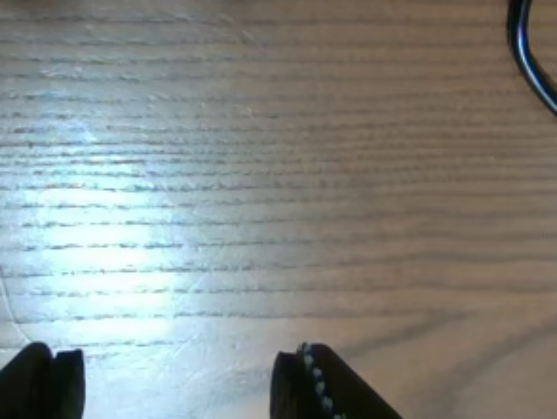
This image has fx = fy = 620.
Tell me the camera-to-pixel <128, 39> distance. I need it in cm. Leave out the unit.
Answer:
13.7
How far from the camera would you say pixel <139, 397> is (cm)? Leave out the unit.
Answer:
19.7
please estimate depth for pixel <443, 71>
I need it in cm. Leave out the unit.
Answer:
17.0
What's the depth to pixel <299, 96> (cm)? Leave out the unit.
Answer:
16.0
